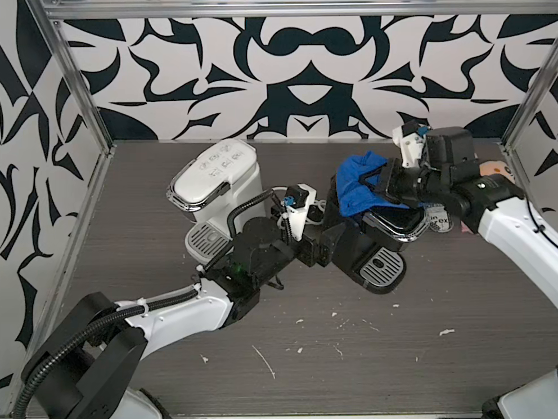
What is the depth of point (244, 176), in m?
0.86
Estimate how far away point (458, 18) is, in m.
0.98
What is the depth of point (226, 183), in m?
0.83
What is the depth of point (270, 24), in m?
0.99
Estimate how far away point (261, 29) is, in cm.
99.9
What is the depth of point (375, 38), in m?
1.02
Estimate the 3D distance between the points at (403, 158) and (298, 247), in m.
0.24
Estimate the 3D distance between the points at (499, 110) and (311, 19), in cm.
59.6
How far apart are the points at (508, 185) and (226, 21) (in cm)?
70.5
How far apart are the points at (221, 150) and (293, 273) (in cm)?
32.3
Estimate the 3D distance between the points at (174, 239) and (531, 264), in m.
0.74
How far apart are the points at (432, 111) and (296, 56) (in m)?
0.43
